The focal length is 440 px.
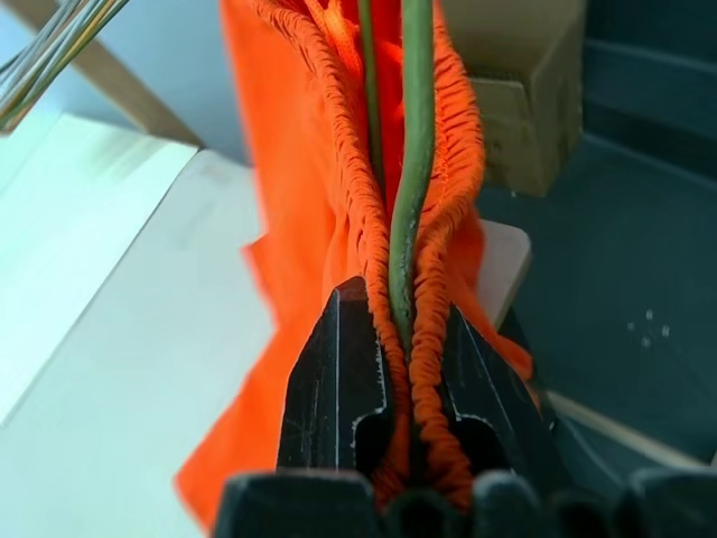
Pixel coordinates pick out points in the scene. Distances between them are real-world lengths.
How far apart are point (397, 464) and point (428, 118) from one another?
0.052 metres

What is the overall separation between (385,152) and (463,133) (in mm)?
17

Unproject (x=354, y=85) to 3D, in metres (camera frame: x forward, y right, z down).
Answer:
(0.105, 0.000, -0.043)

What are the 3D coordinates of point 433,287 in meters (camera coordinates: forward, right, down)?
(0.072, 0.013, 0.003)

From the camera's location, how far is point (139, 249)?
50.4 centimetres

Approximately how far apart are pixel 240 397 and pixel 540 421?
23.5cm

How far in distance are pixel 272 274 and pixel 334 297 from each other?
213 millimetres

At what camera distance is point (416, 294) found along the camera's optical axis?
2.85 inches

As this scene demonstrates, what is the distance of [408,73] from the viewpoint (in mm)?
67

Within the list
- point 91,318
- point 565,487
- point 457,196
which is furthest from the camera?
point 91,318

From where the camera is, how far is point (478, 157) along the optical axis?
89mm

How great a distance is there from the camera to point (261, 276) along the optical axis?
0.301 m

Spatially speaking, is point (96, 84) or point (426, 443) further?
point (96, 84)

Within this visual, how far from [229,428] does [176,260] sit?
25.0cm

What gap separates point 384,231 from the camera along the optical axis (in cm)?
7.7

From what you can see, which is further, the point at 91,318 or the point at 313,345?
the point at 91,318

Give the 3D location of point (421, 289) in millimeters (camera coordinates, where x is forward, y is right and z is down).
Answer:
(72, 11, 4)

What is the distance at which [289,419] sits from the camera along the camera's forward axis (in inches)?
2.46

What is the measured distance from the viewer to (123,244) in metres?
0.520

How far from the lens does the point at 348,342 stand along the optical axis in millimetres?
68

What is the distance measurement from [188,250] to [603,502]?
18.19 inches

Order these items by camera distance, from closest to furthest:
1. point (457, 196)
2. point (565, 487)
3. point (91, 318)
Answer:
point (565, 487) < point (457, 196) < point (91, 318)

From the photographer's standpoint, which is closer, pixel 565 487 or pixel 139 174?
pixel 565 487
